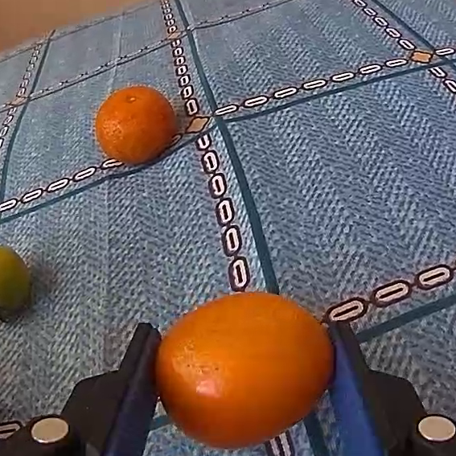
The Euclidean distance from the blue checked bedspread at pixel 375,159 to the orange at pixel 245,366 measures one hundred twenty-six millimetres.
The physical width of the orange at pixel 245,366 comes out to thirty-nine millimetres.
In this photo, of the orange at pixel 245,366 and the blue checked bedspread, the one closer to the camera is the orange.
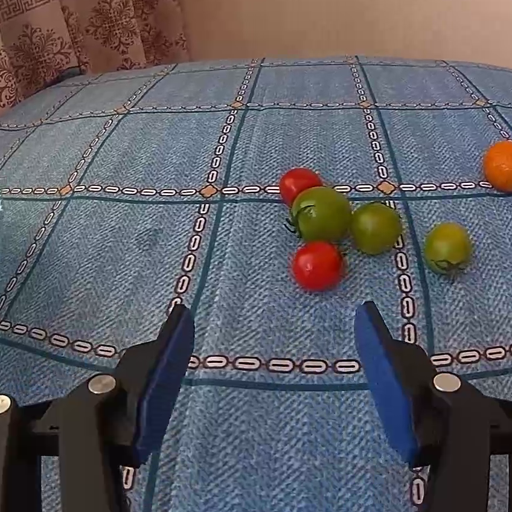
The Euclidean distance from the green tomato at pixel 376,224 to the red tomato at pixel 316,263 measures forty-two millimetres.
The physical width of the green tomato at pixel 376,224 comes out to twenty-nine millimetres.
In this photo, of the red tomato at pixel 316,263 and the orange at pixel 507,165, the one closer to the camera is the red tomato.
